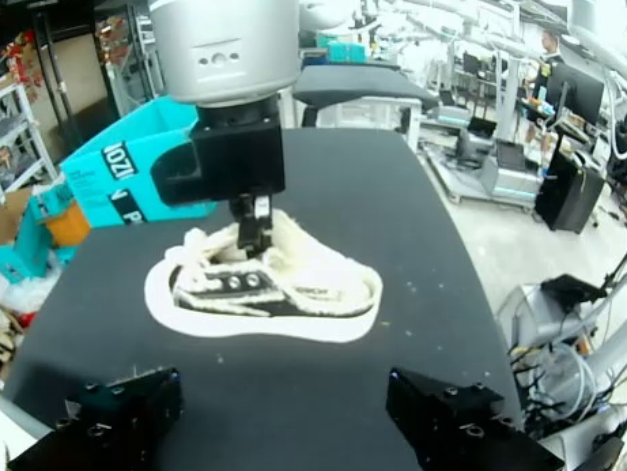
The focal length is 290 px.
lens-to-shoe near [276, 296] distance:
24 centimeters
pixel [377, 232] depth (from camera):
41 centimeters
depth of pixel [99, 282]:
35 centimeters
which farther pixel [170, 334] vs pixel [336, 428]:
Pixel [170, 334]
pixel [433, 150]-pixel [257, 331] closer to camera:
Pixel [257, 331]
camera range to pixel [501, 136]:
179 centimeters
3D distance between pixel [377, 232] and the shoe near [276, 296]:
22 centimeters
